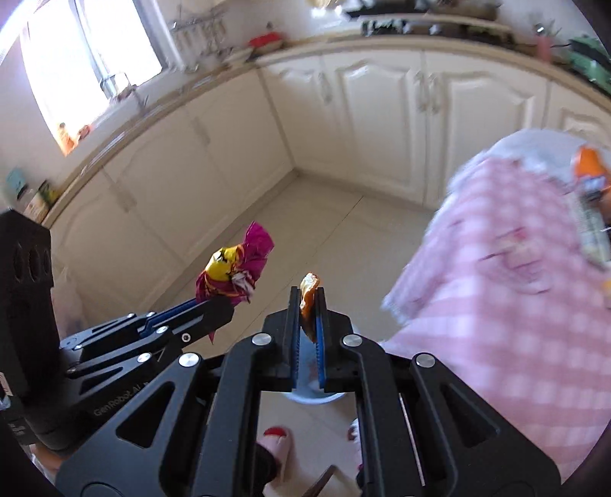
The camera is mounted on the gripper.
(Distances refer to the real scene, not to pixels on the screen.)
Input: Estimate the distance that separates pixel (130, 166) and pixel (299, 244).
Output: approx. 84.6cm
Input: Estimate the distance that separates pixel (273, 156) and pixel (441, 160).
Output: approx. 89.1cm
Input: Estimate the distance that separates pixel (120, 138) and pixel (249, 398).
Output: approx. 101.5cm
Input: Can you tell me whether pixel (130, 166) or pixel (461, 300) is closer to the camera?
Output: pixel (461, 300)
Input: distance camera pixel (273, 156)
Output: approx. 128.3cm
